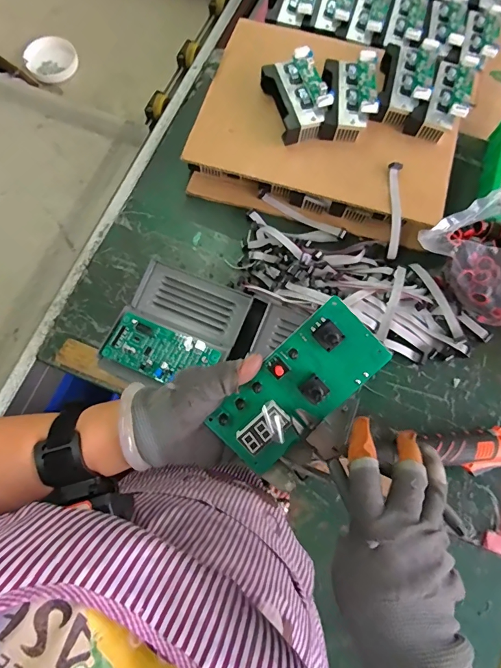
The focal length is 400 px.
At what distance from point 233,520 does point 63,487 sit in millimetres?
181

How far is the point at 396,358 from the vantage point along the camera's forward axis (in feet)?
1.895

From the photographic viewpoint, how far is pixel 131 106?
0.792 m

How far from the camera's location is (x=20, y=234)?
63.1 cm

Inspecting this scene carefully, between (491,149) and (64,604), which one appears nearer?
(64,604)

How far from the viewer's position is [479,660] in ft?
3.860

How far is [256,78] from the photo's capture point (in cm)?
64.7

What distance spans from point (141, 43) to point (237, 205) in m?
0.656

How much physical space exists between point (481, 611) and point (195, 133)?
58.75 inches

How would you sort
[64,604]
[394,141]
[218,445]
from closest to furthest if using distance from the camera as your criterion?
[64,604], [218,445], [394,141]

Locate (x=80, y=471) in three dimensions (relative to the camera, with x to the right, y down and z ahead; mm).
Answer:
(-131, 107, 307)

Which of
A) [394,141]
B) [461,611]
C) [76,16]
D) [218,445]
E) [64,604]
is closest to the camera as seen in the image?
[64,604]

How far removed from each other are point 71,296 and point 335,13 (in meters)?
0.654

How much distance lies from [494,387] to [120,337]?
1.724ft

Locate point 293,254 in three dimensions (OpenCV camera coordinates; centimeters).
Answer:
(6.4, -12.0, 59.7)

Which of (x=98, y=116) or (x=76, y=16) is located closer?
(x=98, y=116)

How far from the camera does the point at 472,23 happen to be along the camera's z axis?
68.1 cm

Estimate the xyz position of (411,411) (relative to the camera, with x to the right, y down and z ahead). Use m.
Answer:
(0.226, 0.109, 0.559)

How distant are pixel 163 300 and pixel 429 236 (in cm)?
37.2

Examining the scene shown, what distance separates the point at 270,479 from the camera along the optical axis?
305 mm

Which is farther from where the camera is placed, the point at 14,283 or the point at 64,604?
the point at 14,283

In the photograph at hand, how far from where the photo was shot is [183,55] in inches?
30.31

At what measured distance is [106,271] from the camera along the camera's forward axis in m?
0.606
